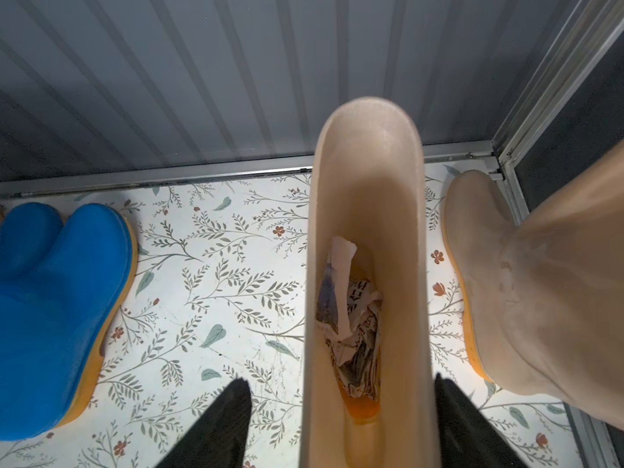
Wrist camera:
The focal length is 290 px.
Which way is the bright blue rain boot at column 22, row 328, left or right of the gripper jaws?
left

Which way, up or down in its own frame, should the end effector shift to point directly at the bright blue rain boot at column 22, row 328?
down

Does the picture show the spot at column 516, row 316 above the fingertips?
yes

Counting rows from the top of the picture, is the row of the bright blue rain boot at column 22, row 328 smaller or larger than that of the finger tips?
smaller

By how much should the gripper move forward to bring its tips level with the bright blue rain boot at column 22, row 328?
approximately 132 mm

